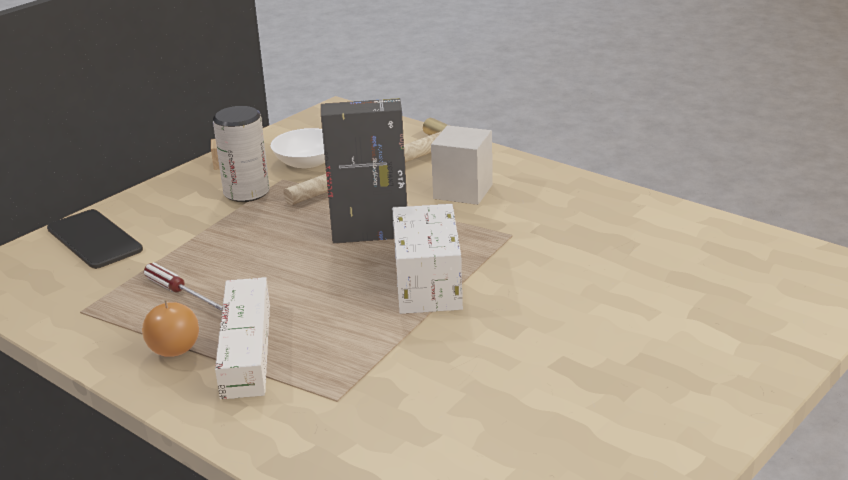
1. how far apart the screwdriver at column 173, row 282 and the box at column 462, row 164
42 cm
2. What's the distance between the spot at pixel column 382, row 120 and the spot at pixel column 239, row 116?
25 cm
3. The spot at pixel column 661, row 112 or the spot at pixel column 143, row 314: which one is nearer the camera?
the spot at pixel column 143, row 314
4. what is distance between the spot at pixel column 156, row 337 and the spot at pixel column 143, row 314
12 cm
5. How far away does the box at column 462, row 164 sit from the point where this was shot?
157 cm
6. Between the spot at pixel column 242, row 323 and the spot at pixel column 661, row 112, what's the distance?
299 cm
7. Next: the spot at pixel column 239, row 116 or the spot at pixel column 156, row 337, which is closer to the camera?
the spot at pixel column 156, row 337
